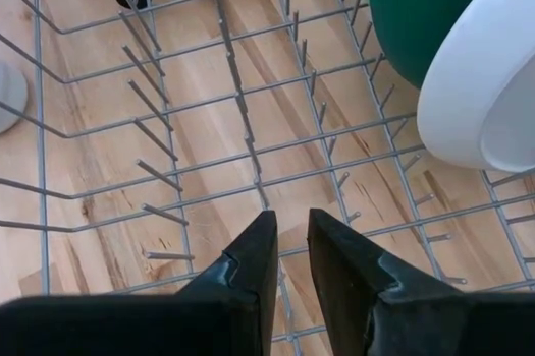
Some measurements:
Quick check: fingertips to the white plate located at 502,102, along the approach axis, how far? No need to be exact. 0.08 meters
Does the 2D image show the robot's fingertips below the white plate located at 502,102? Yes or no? Yes
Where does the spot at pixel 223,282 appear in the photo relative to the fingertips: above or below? Below
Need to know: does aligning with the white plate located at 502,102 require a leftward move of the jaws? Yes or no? No
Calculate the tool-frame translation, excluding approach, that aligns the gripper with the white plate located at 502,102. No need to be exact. Right by 0.11 meters, up by 0.03 meters
